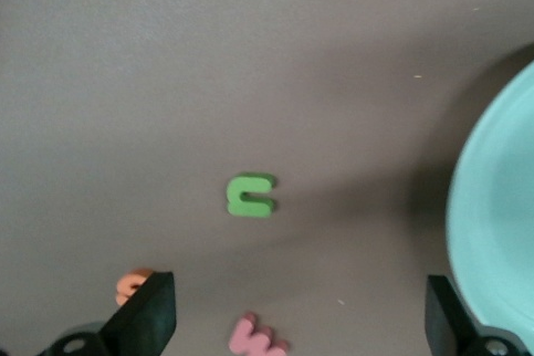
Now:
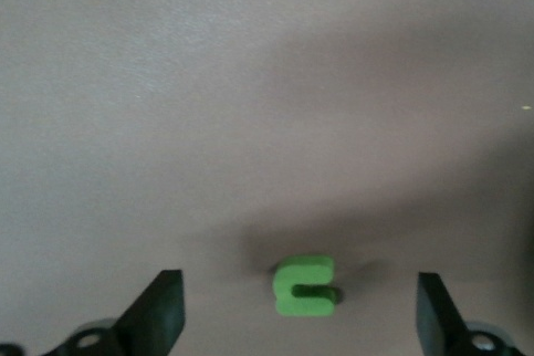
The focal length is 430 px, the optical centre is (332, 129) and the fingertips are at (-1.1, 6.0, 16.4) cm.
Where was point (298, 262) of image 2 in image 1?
[247, 175]
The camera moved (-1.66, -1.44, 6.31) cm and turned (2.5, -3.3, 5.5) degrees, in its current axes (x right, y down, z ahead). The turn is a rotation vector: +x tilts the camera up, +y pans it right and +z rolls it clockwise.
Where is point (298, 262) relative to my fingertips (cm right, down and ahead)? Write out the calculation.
Match in image 1: (247, 175)
Lens distortion: small
Without the rotation = (247, 175) rotated by (-2.5, 3.3, -5.5) degrees = (278, 200)
Shift in y = 200 - 262 = -62 px
Pixels from centre = 200 - 129 = 71 px
Depth = (focal length * move down - pixels from centre * move ahead) / shift = (430 * (-1.44) - 71 * 6.31) / (-62) = (-619.2 - 448.01) / (-62) = -1067.21 / (-62) = 17.2 cm
Right of the camera = (x - centre x) * depth / focal length = (298 - 332) * 17.2 / 430 = -1.4 cm
Down from the camera = (y - centre y) * depth / focal length = (262 - 129) * 17.2 / 430 = 5.3 cm
From the fingertips = (right, down, depth) - fingertips = (-1.4, 5.3, 17.2) - (-1.1, 6.0, 16.4) = (-0.3, -0.7, 0.8) cm
Between the fingers? maybe
